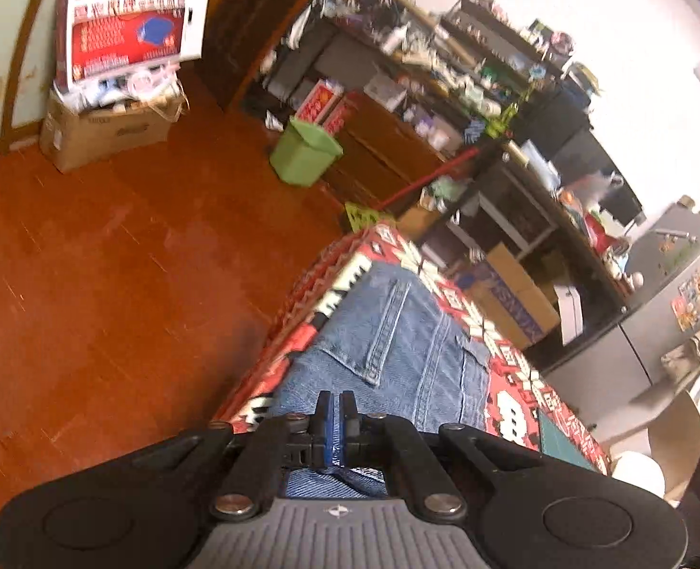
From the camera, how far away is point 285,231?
1.271 m

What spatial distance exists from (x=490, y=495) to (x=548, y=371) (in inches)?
72.91

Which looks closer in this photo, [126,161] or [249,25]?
[126,161]

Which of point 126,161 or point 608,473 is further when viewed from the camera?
point 126,161

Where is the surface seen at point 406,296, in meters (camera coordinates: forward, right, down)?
(0.312, 0.049, 0.011)

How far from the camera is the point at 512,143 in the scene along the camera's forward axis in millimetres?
1264

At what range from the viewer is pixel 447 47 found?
1.444 metres

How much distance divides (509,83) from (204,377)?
1817 mm

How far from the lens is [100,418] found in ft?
1.697

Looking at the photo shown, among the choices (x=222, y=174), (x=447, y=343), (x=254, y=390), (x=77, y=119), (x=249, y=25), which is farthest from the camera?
(x=249, y=25)

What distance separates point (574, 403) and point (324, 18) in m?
2.378

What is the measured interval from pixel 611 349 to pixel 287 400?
180.1 cm

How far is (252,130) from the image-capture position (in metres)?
1.674

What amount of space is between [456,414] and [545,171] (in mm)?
1368

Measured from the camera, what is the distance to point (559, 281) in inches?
61.64

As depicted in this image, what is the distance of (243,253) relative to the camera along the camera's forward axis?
1060 mm

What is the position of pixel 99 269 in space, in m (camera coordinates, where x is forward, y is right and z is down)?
(0.707, -0.600, -0.051)

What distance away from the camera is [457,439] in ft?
0.275

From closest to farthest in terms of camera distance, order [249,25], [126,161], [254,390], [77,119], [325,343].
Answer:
1. [254,390]
2. [325,343]
3. [77,119]
4. [126,161]
5. [249,25]

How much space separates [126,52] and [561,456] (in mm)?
1404

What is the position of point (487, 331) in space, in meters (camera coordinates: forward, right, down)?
(0.499, 0.204, 0.066)

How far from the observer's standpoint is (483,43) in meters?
1.416

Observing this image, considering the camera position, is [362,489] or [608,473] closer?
[362,489]
